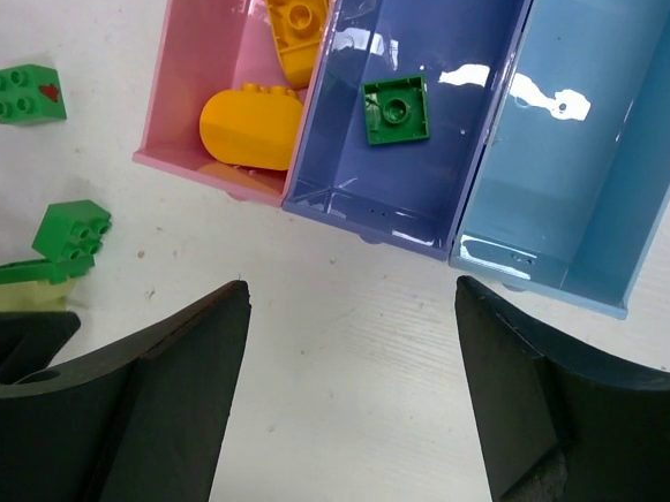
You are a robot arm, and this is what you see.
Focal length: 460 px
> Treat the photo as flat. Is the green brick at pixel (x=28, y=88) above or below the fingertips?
The green brick at pixel (x=28, y=88) appears above the fingertips in the photo.
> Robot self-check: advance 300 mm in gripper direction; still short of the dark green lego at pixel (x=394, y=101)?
nope
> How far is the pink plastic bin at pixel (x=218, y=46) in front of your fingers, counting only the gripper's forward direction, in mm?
147 mm forward.
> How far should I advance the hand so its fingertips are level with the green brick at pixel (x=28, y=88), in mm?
I'd say 160 mm.
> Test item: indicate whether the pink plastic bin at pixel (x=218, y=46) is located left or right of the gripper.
Left.
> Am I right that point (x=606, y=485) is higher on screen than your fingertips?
Nope.
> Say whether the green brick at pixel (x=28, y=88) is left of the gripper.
yep
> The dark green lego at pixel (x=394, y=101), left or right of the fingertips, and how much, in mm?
About 20 mm to the right.
